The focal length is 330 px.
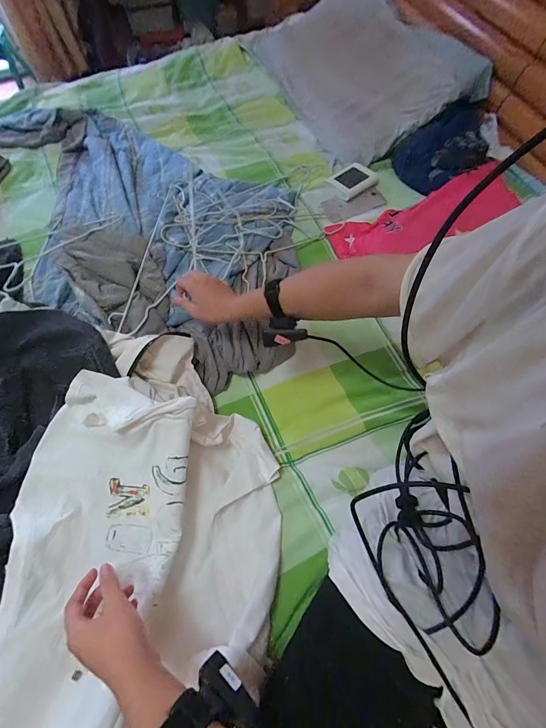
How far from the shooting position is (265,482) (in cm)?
56.5

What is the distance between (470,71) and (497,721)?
3.531 feet

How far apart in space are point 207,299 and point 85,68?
6.407 feet

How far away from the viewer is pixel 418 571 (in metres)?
0.395

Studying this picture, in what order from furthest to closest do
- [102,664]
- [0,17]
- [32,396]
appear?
[0,17] → [32,396] → [102,664]

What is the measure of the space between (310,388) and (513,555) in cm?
41.0

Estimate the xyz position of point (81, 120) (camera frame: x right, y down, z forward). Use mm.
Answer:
(-556, -708, 901)

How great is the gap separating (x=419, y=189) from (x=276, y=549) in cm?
84.3

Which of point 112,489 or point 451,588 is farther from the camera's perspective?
point 112,489

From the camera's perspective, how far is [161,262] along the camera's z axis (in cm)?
69.5

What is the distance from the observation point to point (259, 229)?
2.418 feet

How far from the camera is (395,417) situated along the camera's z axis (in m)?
0.610

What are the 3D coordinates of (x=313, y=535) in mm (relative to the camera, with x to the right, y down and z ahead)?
(65, 280, 553)

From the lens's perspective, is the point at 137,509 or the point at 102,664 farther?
the point at 137,509

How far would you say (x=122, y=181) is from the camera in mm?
783

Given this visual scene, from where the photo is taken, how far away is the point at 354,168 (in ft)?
2.663

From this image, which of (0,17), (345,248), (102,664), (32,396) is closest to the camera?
(102,664)

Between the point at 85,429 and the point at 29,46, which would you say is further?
the point at 29,46

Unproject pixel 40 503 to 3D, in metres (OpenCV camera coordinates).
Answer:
(-0.349, 0.207, 0.488)

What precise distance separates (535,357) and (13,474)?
687mm

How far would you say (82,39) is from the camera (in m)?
1.475

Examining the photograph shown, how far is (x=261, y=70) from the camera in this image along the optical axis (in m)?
0.978

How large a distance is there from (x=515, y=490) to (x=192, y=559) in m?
0.453
